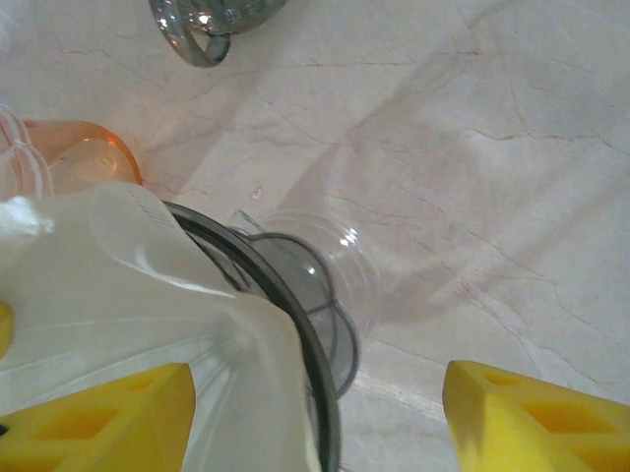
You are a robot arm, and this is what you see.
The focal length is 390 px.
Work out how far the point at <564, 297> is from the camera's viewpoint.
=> Roughly 22.3 cm.
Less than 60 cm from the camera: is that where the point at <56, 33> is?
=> Yes.
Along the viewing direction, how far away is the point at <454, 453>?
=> Roughly 24.1 cm.
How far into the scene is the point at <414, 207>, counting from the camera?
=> Roughly 24.0 cm.
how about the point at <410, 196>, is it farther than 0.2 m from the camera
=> Yes.
